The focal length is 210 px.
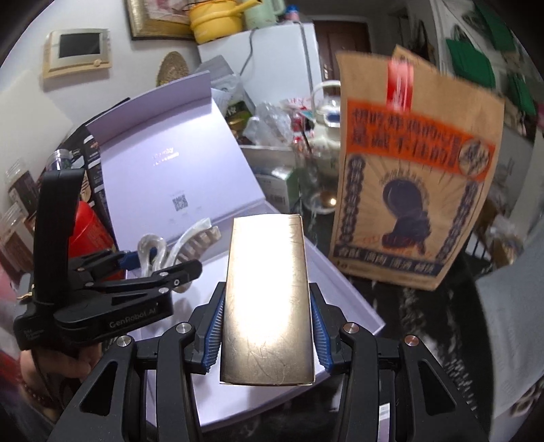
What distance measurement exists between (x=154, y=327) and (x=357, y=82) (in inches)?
12.98

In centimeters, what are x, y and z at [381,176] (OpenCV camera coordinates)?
(9.6, -4.7, 15.4)

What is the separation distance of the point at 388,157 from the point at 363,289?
6.16 inches

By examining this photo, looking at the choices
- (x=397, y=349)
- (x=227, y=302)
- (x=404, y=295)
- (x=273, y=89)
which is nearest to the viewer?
(x=397, y=349)

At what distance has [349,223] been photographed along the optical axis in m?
0.198

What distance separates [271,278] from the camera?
109 millimetres

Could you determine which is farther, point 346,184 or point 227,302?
point 346,184

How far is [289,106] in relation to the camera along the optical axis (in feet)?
2.140

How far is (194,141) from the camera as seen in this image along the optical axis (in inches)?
11.25

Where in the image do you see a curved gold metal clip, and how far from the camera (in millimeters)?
[267, 306], 101 millimeters

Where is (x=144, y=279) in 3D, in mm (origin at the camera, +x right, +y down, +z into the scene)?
(-91, 35, 133)

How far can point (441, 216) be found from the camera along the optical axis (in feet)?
0.474

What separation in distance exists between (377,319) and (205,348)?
139 millimetres

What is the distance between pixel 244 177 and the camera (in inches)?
11.43

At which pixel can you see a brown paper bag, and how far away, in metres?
[408,177], 0.142 metres

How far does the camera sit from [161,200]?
26.3cm

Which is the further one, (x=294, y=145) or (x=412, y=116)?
(x=294, y=145)

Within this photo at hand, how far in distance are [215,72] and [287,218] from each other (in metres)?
0.468

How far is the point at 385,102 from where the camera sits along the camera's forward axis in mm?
112
